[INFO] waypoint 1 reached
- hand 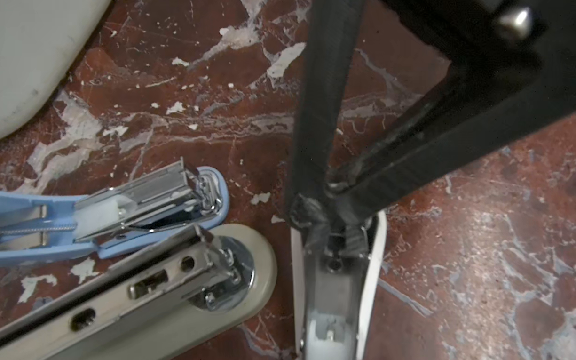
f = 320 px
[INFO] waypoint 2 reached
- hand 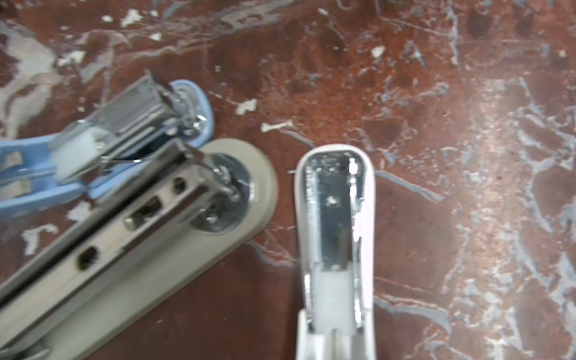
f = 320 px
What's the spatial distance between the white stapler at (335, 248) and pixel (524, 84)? approx. 0.088 metres
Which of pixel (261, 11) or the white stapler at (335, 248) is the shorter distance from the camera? the white stapler at (335, 248)
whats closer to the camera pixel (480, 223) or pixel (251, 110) pixel (480, 223)
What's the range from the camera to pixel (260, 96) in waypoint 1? approx. 0.168 metres
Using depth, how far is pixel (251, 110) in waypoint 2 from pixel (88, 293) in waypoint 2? approx. 0.083 metres
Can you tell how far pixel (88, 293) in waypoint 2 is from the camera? approx. 0.107 metres
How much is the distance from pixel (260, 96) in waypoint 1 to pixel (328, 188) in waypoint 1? approx. 0.096 metres
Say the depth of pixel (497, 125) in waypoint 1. approx. 0.064 metres
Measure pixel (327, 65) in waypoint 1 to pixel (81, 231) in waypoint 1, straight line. approx. 0.119 metres
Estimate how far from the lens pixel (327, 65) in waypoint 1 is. approx. 0.067 metres
